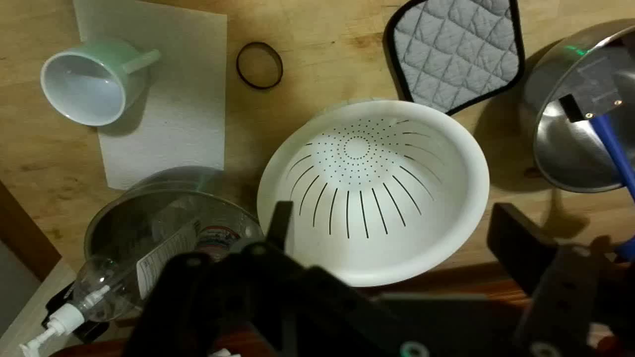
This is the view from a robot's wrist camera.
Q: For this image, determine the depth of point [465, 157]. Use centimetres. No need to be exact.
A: It's 43 cm away.
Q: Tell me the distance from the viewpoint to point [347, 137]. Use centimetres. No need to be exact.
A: Point [347, 137] sits about 54 cm away.
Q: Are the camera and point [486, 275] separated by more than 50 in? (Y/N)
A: N
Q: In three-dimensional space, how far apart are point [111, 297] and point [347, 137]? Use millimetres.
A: Close to 382 mm.
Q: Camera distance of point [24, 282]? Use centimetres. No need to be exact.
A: Depth: 189 cm.
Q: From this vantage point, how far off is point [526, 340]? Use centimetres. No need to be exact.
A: Depth: 7 cm.
